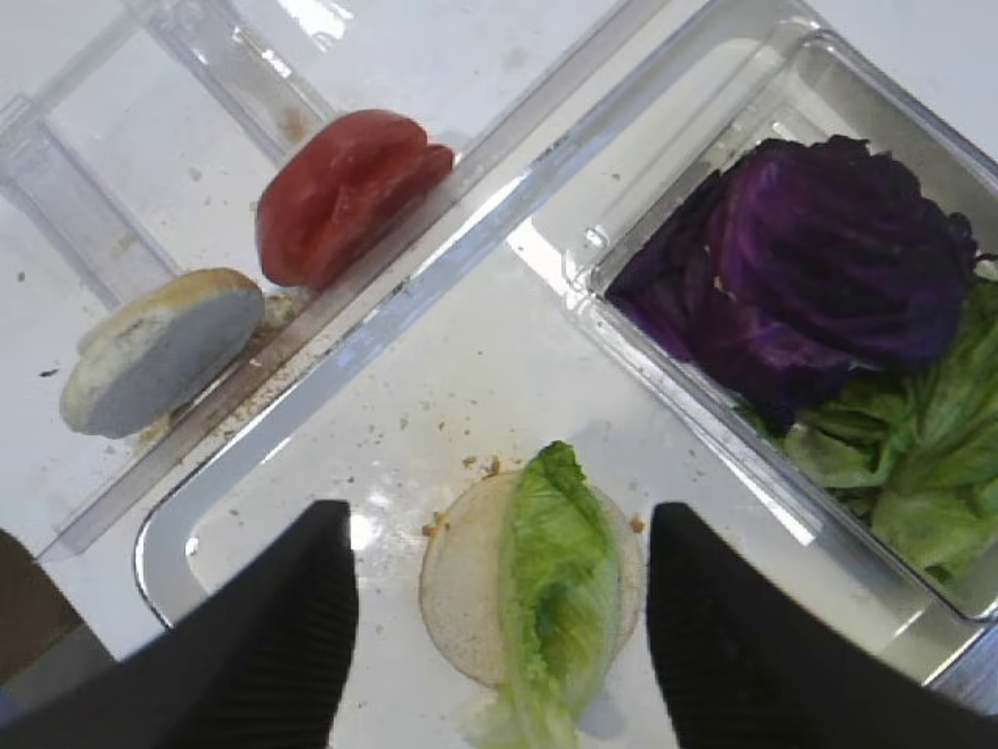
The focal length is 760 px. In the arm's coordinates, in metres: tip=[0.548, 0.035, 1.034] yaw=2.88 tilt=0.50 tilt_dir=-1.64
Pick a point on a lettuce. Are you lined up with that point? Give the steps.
Lettuce: pixel (559, 565)
Going straight down, the gripper lands at: (544, 490)
Offset right in the image ≈ 0.006 m
Offset up in the image ≈ -0.026 m
Image right, in the arm's axes = (cos(yaw), sin(yaw)) = (cos(2.88), sin(2.88)) = (-0.966, 0.259)
Image up, in the arm's axes = (-sin(yaw), cos(yaw)) = (-0.259, -0.966)
Move = offset right × image right + offset up × image up = 0.006 × (-0.966, 0.259) + (-0.026) × (-0.259, -0.966) = (0.001, 0.027) m
Target = tip + move = (0.548, 0.035) + (0.001, 0.027) = (0.549, 0.062) m
Distance to move = √(0.001² + 0.027²) = 0.027 m
Lined up (within 0.02 m)? 0.027 ≥ 0.02, so no
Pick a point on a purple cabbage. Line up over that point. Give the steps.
Purple cabbage: pixel (805, 269)
Going straight down, the gripper lands at: (544, 490)
Offset right in the image ≈ 0.098 m
Offset up in the image ≈ 0.083 m
Image right, in the arm's axes = (cos(yaw), sin(yaw)) = (cos(2.88), sin(2.88)) = (-0.966, 0.259)
Image up, in the arm's axes = (-sin(yaw), cos(yaw)) = (-0.259, -0.966)
Move = offset right × image right + offset up × image up = 0.098 × (-0.966, 0.259) + 0.083 × (-0.259, -0.966) = (-0.116, -0.055) m
Target = tip + move = (0.548, 0.035) + (-0.116, -0.055) = (0.432, -0.020) m
Distance to move = √((-0.116)² + (-0.055)²) = 0.128 m
Lined up to begin with (within 0.02 m)? 0.128 ≥ 0.02, so no
